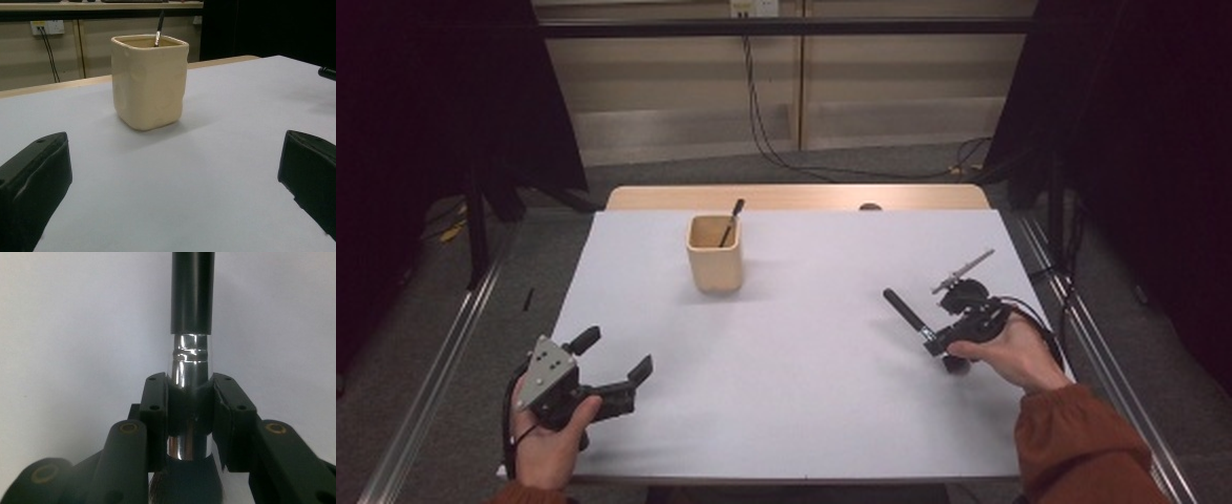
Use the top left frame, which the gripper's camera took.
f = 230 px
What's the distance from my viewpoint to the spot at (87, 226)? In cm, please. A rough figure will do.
18
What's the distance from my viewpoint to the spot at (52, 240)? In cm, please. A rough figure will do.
17
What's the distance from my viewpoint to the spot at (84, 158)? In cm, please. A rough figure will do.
25
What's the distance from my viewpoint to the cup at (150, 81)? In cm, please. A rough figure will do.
26
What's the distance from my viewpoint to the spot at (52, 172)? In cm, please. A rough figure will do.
7
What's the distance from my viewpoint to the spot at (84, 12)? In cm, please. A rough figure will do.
99
